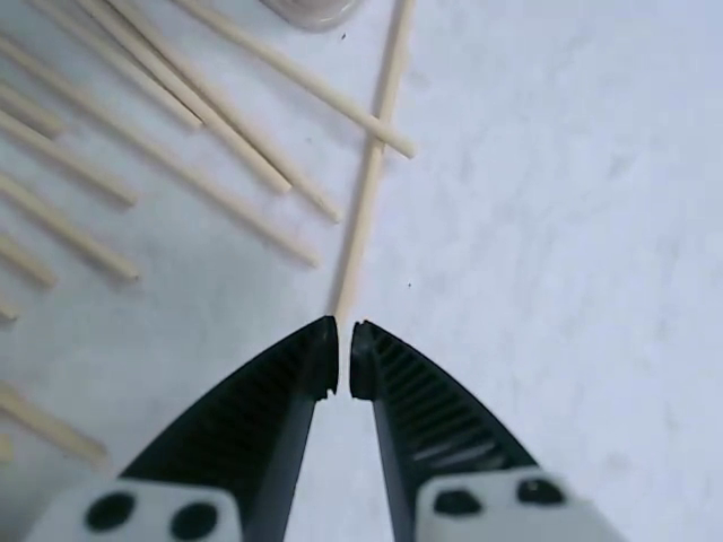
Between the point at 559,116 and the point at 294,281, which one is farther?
the point at 559,116

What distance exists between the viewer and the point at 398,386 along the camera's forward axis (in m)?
0.108

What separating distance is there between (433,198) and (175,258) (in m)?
0.097

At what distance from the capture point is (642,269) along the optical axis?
206mm

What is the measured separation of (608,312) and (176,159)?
173 mm

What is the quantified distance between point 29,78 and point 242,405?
15.4 centimetres

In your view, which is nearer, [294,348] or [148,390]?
[294,348]

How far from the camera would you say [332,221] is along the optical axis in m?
0.188

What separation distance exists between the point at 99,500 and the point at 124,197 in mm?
126

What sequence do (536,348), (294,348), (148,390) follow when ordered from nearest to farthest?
(294,348) < (148,390) < (536,348)

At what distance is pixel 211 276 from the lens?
17.8cm

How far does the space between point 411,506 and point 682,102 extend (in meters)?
0.223

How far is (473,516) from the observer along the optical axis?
74mm

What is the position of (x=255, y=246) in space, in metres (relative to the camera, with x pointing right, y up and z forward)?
(-0.041, 0.009, 0.182)

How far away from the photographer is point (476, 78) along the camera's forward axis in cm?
20.8

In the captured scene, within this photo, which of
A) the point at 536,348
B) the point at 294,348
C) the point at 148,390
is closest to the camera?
the point at 294,348

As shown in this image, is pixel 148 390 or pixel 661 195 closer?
pixel 148 390

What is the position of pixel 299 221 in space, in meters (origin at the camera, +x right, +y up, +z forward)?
(-0.026, 0.018, 0.186)

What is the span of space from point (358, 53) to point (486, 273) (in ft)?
0.327

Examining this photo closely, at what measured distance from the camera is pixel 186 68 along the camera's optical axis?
18.5 centimetres

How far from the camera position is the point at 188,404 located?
6.69 inches

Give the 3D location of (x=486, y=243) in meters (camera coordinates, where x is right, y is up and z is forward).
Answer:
(0.045, 0.011, 0.197)

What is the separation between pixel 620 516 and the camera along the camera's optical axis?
0.188 metres
